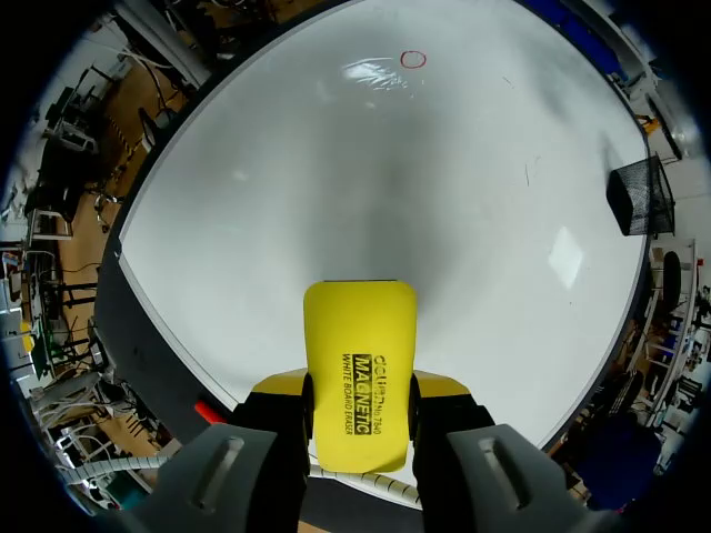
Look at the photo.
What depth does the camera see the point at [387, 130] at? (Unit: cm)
Roughly 16.2 centimetres from the viewpoint.

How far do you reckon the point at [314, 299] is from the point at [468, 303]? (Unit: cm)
roughly 12.4 centimetres

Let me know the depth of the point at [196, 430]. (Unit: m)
0.180 metres from the camera.

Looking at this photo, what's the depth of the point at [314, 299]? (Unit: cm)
Approximately 9.6 centimetres.

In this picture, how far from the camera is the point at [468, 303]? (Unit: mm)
The camera is 166 millimetres from the point at [468, 303].

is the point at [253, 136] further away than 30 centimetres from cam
No.

